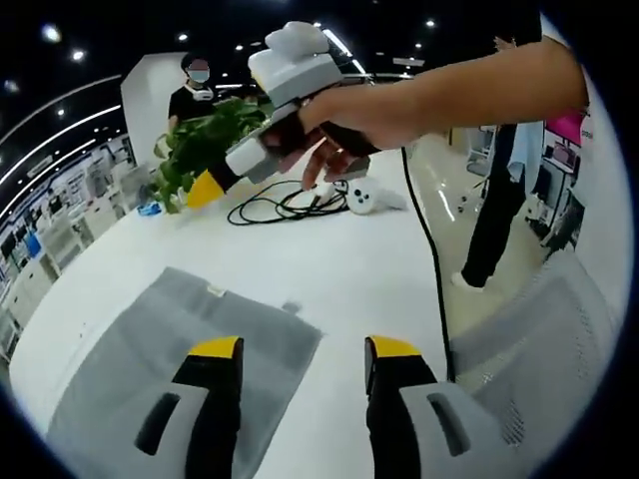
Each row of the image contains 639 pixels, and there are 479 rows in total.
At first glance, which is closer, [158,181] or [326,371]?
[326,371]

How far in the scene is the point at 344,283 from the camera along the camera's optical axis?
0.29 m

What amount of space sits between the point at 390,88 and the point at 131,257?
63.9 centimetres

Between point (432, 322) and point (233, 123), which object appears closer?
point (432, 322)

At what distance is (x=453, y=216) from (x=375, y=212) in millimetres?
2095

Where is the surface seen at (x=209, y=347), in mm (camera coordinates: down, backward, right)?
(52, -87, -52)

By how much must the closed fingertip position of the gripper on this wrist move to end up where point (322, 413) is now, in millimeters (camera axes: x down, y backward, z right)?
(113, -30, 12)

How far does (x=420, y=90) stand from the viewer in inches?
4.61

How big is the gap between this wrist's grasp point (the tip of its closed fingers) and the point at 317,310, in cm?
14.2

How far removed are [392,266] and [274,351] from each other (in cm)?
21.1

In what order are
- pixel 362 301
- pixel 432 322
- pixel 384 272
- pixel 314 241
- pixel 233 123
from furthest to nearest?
pixel 233 123, pixel 314 241, pixel 384 272, pixel 362 301, pixel 432 322

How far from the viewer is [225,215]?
52.3 centimetres

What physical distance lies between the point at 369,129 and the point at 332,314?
21.1 cm

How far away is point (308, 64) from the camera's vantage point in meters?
0.12

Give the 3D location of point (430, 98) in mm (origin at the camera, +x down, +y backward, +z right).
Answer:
(-113, -116, 91)

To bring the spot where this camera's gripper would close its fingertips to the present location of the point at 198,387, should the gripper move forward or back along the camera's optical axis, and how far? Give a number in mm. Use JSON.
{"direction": "back", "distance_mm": 67}

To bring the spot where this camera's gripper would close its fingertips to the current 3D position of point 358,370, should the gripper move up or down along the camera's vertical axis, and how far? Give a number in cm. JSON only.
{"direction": "down", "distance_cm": 8.3}

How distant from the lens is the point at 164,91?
5.753 feet

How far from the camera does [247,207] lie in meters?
0.54

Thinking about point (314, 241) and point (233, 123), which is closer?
point (314, 241)

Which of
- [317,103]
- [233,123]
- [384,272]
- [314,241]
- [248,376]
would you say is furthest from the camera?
[233,123]

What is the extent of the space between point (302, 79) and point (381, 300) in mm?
264

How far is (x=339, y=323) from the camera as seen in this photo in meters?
0.24

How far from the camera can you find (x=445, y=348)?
189 millimetres

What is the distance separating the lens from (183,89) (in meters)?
1.00

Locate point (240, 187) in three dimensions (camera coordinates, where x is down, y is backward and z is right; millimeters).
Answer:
(-197, -693, -255)

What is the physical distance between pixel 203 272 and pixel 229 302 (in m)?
0.10
